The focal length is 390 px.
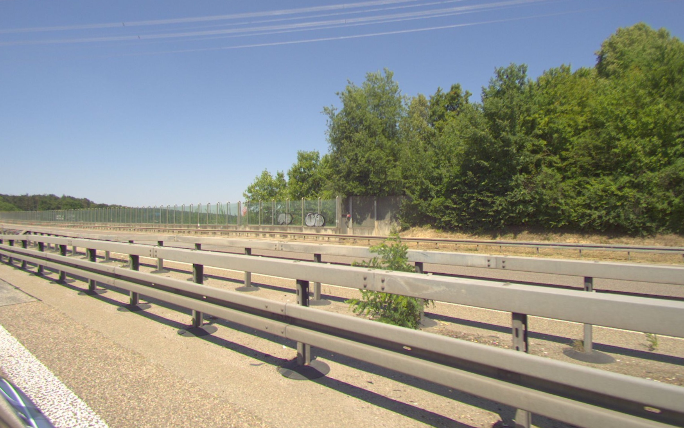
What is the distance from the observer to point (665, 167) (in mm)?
21839

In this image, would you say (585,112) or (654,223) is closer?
(654,223)

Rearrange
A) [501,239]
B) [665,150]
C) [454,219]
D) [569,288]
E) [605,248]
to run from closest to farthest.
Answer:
1. [569,288]
2. [605,248]
3. [665,150]
4. [501,239]
5. [454,219]

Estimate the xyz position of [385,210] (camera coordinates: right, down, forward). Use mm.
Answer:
(3546, -323, 32633)

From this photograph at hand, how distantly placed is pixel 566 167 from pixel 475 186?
5.79 m

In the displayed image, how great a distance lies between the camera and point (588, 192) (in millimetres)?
23586

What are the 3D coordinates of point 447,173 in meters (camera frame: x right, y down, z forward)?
(7.49, -2.82, 27.96)

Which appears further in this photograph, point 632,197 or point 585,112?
point 585,112

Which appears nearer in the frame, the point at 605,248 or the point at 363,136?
the point at 605,248

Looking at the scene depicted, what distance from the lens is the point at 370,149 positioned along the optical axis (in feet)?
108

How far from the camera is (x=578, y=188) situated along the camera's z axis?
24.6 meters

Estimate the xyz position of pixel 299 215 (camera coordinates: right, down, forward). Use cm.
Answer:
(-423, 14, 3863)

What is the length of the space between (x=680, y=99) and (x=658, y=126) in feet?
6.54

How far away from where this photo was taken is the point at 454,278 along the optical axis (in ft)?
35.9

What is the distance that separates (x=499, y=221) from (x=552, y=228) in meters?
3.19

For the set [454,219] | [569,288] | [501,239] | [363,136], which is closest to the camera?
[569,288]

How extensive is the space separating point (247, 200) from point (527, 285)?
122 ft

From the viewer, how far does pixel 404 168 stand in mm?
31093

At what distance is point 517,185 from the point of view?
1001 inches

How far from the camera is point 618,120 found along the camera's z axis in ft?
78.2

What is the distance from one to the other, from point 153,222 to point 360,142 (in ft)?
117

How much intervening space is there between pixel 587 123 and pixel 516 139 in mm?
7303

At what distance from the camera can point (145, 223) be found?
2169 inches
